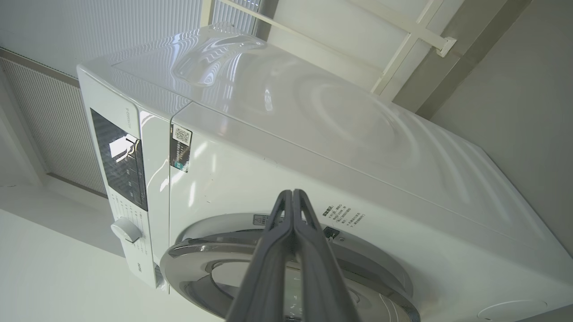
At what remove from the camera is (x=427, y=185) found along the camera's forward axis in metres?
0.287

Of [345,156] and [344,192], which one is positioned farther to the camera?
[345,156]

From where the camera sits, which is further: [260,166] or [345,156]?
[345,156]

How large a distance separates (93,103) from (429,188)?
1.355ft

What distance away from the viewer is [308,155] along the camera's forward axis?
0.247m

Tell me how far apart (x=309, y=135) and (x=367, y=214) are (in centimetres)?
11.1

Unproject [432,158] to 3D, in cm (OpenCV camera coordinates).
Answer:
(22.8, -0.1, 34.4)

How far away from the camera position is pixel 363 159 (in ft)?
0.911

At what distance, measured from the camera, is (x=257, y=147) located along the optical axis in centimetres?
22.7

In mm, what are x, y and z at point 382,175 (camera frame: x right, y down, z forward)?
(117, 20, 268)

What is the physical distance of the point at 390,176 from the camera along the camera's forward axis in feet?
0.894

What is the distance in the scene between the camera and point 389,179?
0.879 feet

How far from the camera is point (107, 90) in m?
0.219

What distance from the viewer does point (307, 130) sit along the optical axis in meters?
0.280

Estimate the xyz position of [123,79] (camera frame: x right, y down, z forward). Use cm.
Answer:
(-17.1, -8.4, 23.0)

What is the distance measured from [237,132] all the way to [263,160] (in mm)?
43

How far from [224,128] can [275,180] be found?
75 millimetres

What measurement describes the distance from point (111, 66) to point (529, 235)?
0.571 meters

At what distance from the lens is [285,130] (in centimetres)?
26.3

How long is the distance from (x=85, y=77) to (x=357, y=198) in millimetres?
312
